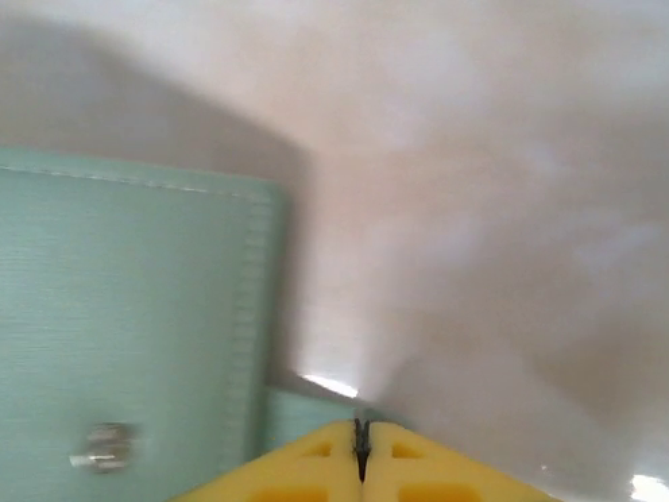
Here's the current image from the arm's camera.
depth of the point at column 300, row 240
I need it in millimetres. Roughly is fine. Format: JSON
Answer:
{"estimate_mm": 112}
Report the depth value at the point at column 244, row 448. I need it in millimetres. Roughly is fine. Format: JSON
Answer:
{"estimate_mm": 108}
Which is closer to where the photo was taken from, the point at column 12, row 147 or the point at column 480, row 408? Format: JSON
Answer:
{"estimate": "point at column 480, row 408"}
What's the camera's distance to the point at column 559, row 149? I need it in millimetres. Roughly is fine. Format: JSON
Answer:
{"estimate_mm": 95}
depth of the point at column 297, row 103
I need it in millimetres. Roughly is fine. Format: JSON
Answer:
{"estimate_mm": 109}
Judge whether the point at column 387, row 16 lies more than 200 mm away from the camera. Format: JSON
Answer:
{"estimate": false}
